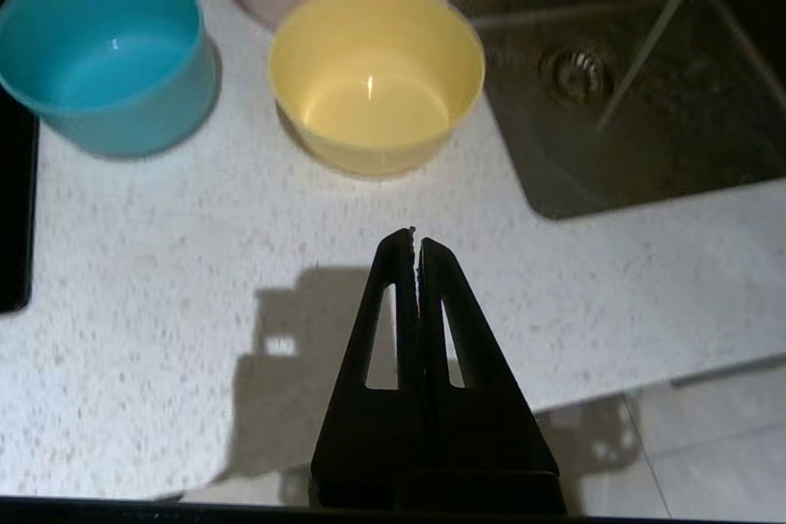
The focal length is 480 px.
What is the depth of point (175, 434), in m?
0.24
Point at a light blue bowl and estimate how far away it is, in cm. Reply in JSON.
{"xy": [106, 62], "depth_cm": 32.3}
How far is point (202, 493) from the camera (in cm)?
23.4
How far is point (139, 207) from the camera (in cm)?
29.0
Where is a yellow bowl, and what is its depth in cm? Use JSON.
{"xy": [375, 59], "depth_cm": 32.8}
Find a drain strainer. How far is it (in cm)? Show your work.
Location: (572, 66)
Edges: (540, 74), (609, 74)
Apparent size = 609 − 540 = 69 px
True size ≈ 5.2 cm
Distance = focal length × true size ÷ apparent size = 480 × 5.2 ÷ 69 = 36.2 cm
